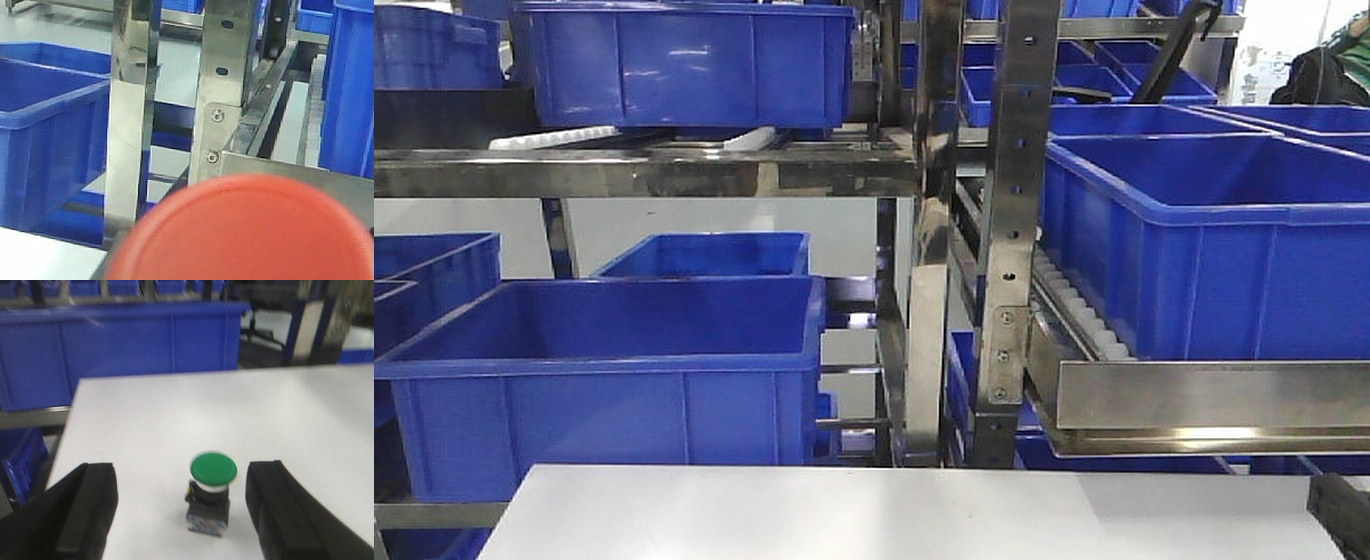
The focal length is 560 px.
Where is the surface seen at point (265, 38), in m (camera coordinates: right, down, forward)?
(0.165, -0.219, 1.183)

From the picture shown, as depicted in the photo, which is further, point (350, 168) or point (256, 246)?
point (350, 168)

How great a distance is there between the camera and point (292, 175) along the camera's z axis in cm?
47.9

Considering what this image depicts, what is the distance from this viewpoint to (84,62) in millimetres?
1445

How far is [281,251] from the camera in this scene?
7.9 centimetres

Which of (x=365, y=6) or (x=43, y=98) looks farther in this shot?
(x=43, y=98)

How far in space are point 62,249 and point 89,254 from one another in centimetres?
3.0

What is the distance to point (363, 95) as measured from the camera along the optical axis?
1.466 feet

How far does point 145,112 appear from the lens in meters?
0.595

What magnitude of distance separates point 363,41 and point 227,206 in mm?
384

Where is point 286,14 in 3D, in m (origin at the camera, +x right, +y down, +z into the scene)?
(0.210, -0.268, 1.168)

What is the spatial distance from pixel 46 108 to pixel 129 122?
0.500ft

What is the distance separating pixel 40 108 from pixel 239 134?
0.923ft

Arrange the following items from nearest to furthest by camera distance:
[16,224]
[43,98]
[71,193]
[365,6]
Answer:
[365,6] → [16,224] → [71,193] → [43,98]

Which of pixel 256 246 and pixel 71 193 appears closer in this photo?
pixel 256 246

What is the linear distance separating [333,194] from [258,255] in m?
0.402

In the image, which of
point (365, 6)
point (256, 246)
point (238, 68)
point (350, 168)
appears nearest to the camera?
point (256, 246)

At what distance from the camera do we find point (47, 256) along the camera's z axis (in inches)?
24.27

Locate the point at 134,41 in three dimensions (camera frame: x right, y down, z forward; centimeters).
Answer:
(-5.3, -9.8, 56.2)

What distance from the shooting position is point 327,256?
0.079 meters

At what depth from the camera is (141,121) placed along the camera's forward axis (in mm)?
597

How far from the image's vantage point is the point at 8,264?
601 mm

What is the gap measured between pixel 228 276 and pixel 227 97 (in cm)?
52.0
